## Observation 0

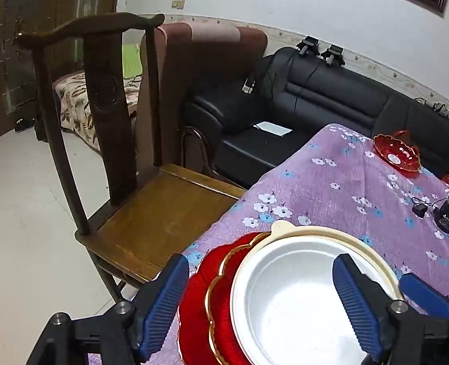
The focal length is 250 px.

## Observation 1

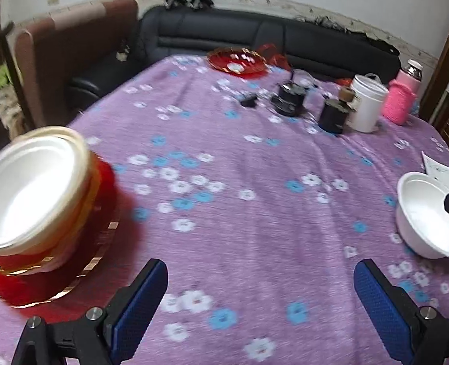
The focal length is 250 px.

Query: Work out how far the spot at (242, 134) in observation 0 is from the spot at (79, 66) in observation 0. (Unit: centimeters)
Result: 239 cm.
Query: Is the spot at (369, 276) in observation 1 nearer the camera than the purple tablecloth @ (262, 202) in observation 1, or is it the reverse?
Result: The spot at (369, 276) in observation 1.
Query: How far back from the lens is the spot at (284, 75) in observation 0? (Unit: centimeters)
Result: 145 cm.
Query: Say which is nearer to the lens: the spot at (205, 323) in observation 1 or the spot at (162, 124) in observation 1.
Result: The spot at (205, 323) in observation 1.
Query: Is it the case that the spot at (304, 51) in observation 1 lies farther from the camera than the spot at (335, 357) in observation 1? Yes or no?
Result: Yes.
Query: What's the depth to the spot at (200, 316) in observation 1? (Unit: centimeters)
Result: 19 cm.
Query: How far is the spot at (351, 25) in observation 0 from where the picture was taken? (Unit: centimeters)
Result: 125 cm.
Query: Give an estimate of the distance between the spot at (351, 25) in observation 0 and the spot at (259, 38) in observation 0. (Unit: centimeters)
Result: 67 cm.
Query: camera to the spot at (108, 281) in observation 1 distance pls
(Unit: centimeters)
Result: 21 cm.
